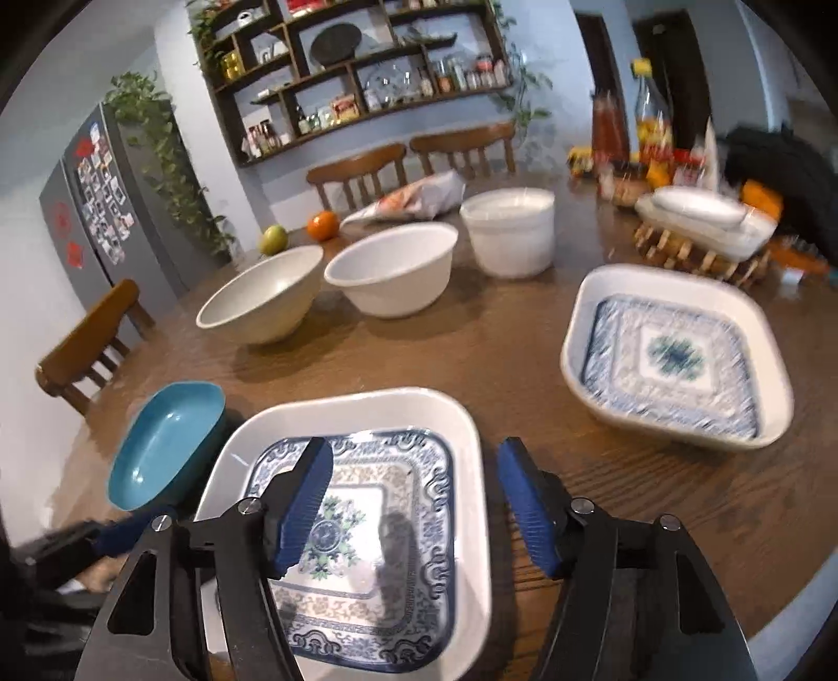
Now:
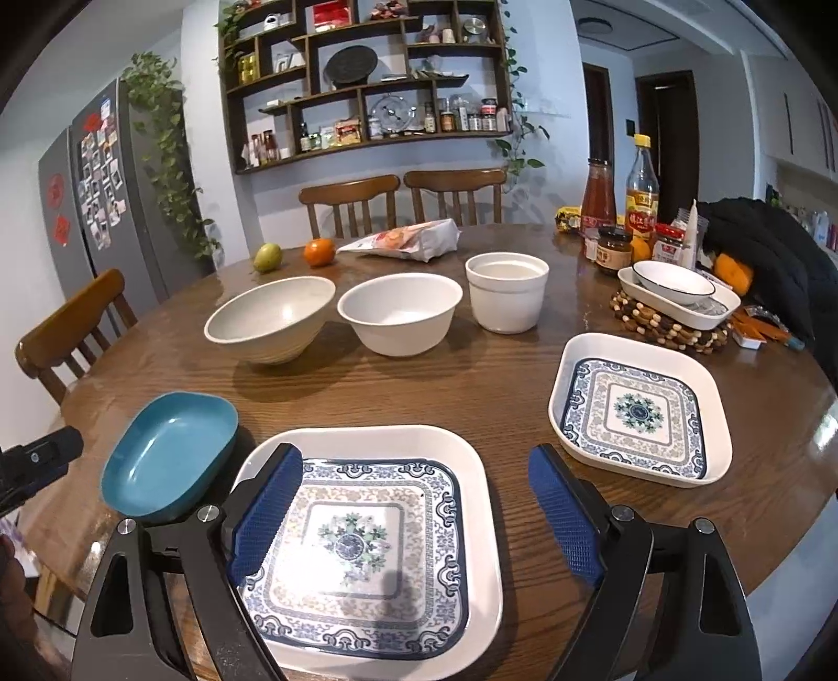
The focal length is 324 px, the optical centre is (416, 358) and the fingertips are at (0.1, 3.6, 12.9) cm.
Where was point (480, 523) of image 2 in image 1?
[473, 506]
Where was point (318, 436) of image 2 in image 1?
[299, 411]
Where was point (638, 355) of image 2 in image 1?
[669, 290]
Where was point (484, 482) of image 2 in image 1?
[479, 456]
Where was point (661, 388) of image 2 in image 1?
[701, 326]
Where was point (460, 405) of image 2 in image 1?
[465, 362]
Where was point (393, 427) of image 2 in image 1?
[380, 394]
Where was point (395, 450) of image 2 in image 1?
[381, 421]
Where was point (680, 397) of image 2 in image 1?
[724, 336]
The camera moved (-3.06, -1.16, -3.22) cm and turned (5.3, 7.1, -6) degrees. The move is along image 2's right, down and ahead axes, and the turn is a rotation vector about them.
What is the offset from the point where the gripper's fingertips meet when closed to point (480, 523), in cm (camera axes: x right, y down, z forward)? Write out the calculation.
Match in image 1: (473, 506)
Lens distortion: too large to triangulate
Estimated depth ≈ 14.5 cm
Right of the camera ≈ 3.2 cm
Down from the camera ≈ 8.3 cm
Offset = (right, down, depth) - fingertips = (3.2, 8.3, 14.5) - (0.1, 3.6, 12.9) = (3.1, 4.7, 1.6) cm
Would closing now pinch that exact spot? no
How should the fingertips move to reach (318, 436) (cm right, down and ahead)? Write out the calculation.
Match in image 1: (299, 411)
Lens distortion: small
Corrected for the turn = (299, 411) rotated by (-5.3, -7.1, 6) degrees = (241, 430)
Disparity in x = 241 - 318 = -77 px
Pixels from centre = 241 - 416 = -175 px
Depth = (focal length × move right - pixels from centre × move ahead) / disparity = (324 × (-3.06) - (-175) × (-3.22)) / (-77) = (-991.44 - 563.5) / (-77) = -1554.94 / (-77) = 20.2 cm
Right of the camera ≈ -6.5 cm
Down from the camera ≈ 5.2 cm
Offset = (right, down, depth) - fingertips = (-6.5, 5.2, 20.2) - (0.1, 3.6, 12.9) = (-6.6, 1.6, 7.3) cm
Would closing now pinch that exact spot? no
